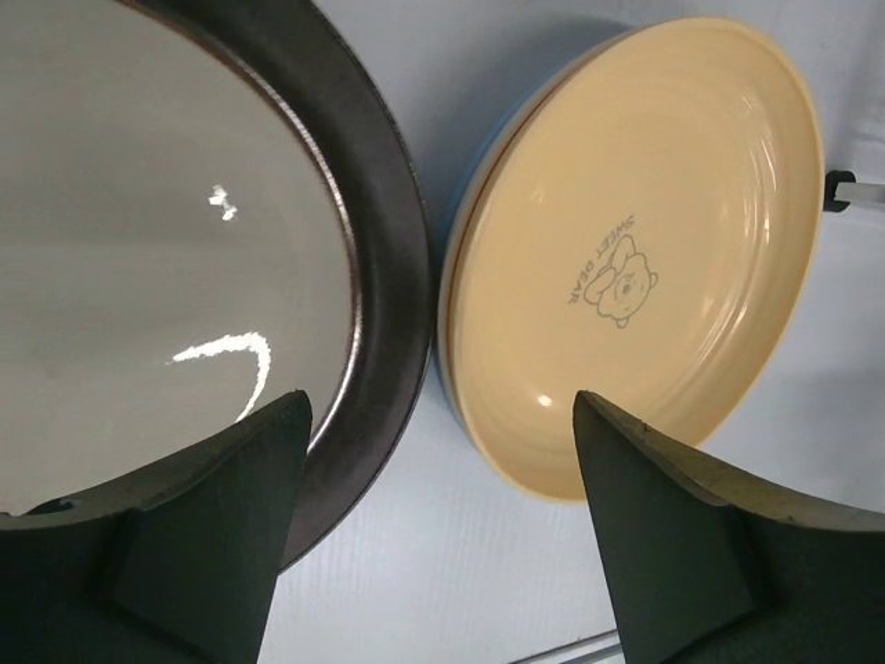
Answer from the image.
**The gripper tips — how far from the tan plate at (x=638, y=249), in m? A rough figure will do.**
0.13m

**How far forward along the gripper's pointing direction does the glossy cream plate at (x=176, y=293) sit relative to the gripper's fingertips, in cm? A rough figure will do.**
4cm

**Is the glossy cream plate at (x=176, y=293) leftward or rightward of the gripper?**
Left

